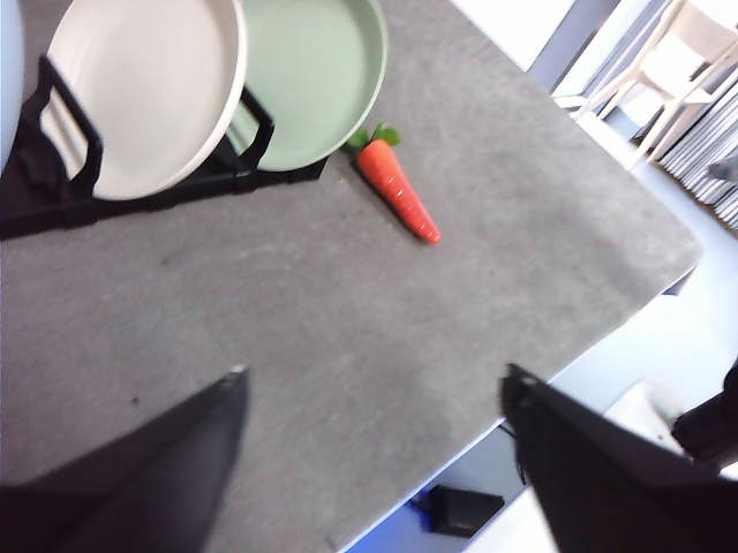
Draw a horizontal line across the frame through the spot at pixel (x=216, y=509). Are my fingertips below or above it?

Above.

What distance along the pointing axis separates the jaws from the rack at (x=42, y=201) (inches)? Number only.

10.9

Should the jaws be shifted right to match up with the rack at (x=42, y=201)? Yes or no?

No.

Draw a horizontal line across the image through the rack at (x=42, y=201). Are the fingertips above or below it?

Below.

